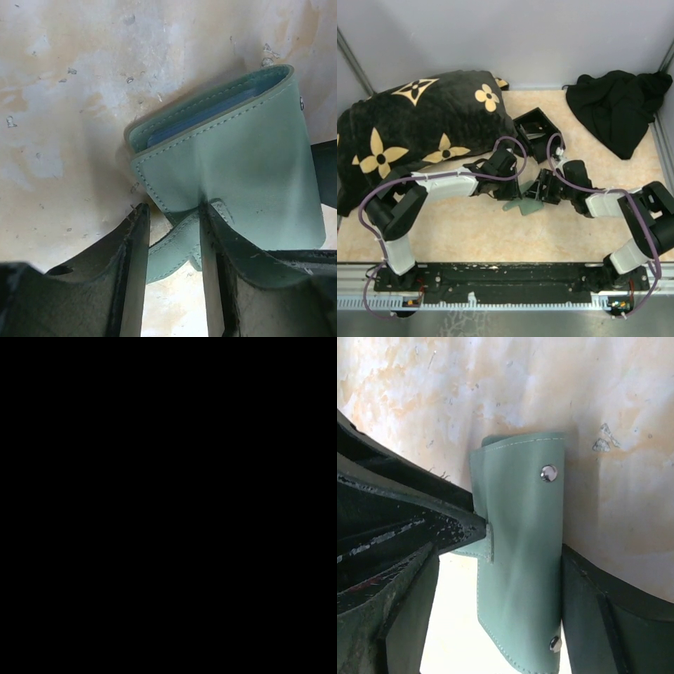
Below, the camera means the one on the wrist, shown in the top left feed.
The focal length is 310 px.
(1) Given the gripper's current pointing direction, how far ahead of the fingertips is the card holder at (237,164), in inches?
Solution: around 0.4 inches
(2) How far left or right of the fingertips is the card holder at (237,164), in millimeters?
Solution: right: 28 millimeters
